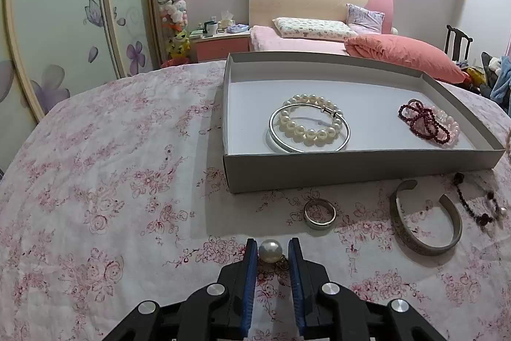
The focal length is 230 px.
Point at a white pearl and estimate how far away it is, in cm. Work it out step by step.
Pixel: (270, 251)
Opposite edges: (270, 239), (270, 263)
Span in pixels = 263 - 239 = 24 px
True span ~ 1.3 cm
Depth = focal length * true span / span in pixels = 230 * 1.3 / 24 = 12.5 cm
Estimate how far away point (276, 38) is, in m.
1.422
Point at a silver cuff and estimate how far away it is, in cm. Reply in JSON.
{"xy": [411, 241], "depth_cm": 12.9}
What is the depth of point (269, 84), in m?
0.263
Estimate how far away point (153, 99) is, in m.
0.248
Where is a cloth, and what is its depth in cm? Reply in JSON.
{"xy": [112, 209], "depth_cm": 14.1}
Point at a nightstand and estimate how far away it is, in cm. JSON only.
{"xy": [213, 48], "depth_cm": 156.9}
